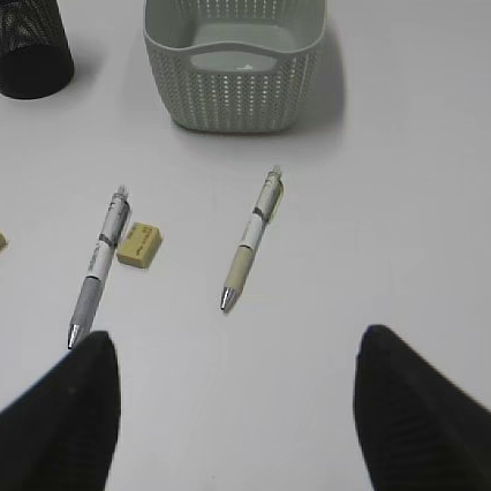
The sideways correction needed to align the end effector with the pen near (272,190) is 3.2 centimetres to the right.
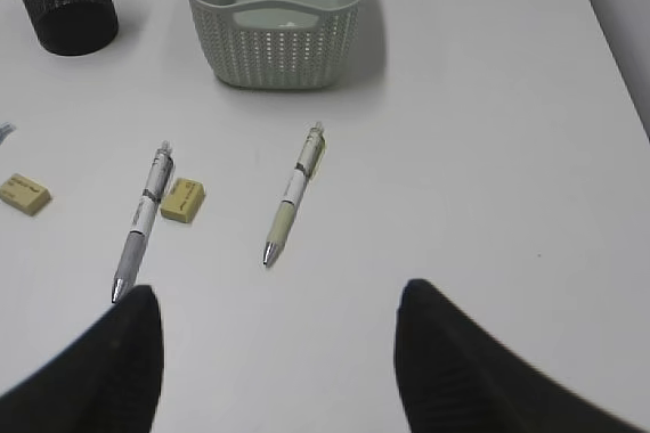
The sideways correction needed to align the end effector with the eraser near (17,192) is 19.0 centimetres to the left.
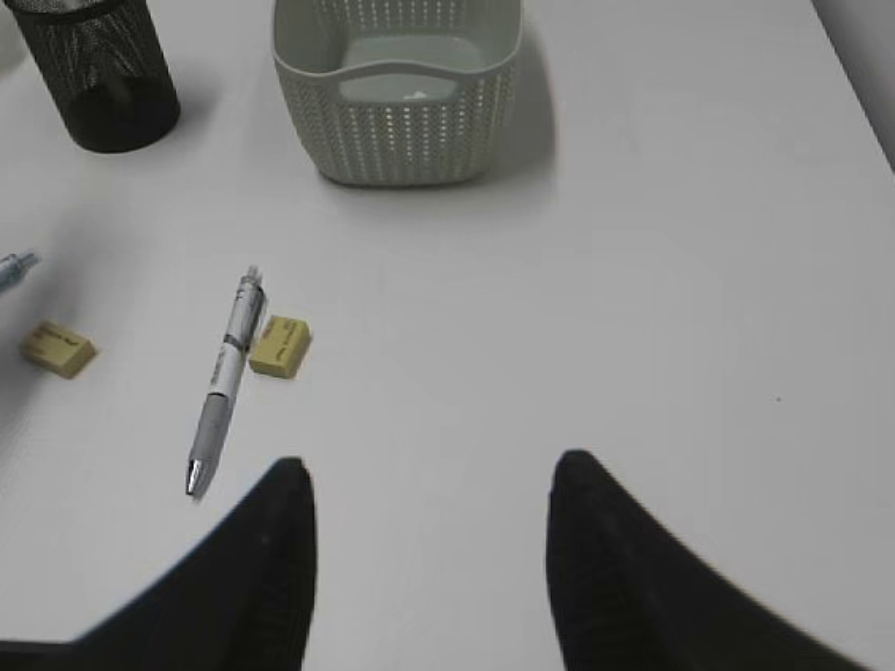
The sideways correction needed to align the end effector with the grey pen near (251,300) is 9.6 centimetres to the left.
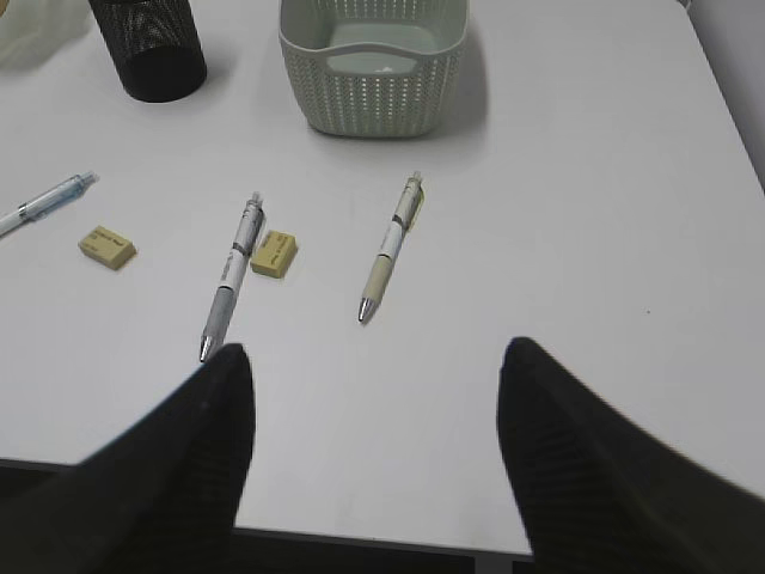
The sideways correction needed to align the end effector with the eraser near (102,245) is 19.0 centimetres to the left.
